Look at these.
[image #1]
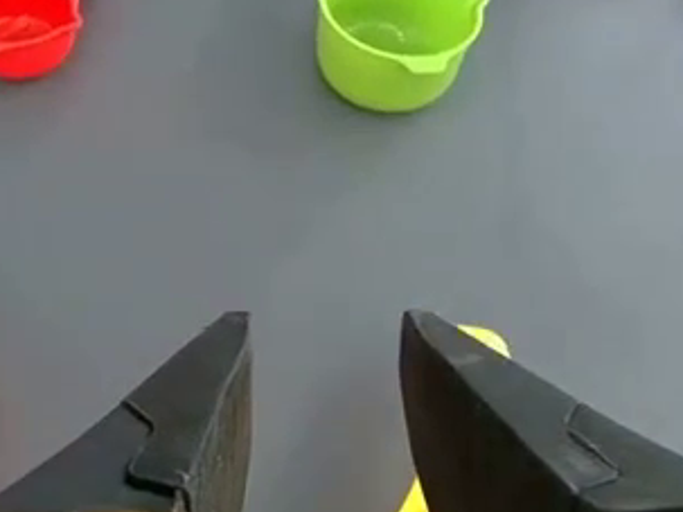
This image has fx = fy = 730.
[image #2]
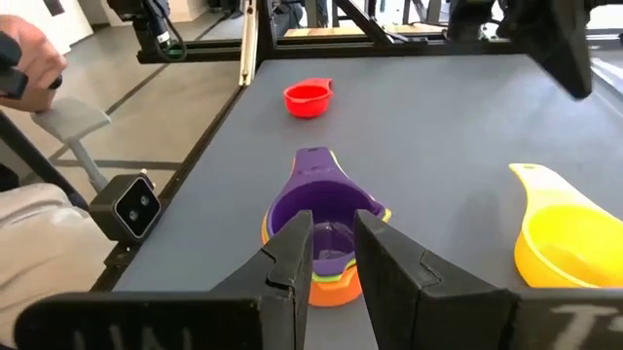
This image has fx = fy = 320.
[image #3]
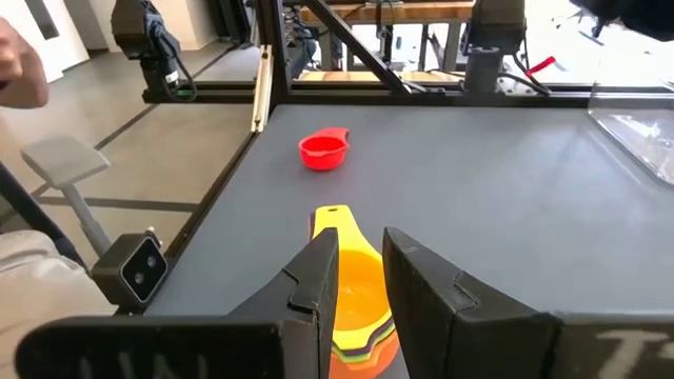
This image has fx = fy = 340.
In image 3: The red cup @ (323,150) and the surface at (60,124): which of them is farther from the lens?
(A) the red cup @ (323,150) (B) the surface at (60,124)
B
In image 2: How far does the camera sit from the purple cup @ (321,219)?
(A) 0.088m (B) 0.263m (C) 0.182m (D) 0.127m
B
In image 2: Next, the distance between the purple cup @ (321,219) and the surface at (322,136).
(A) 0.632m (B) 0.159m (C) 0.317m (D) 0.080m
B
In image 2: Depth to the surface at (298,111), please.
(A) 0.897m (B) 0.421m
B
